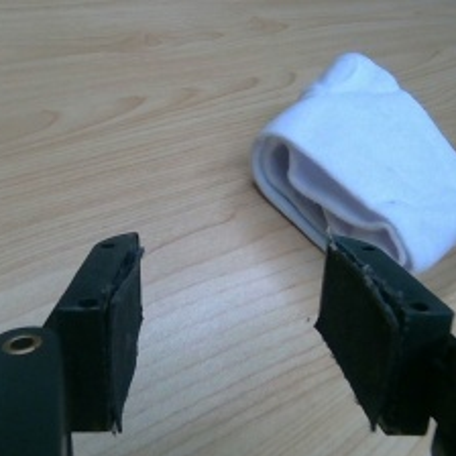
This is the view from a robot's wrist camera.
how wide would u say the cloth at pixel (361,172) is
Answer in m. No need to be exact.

0.09

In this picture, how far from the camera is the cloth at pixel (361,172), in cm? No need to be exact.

18

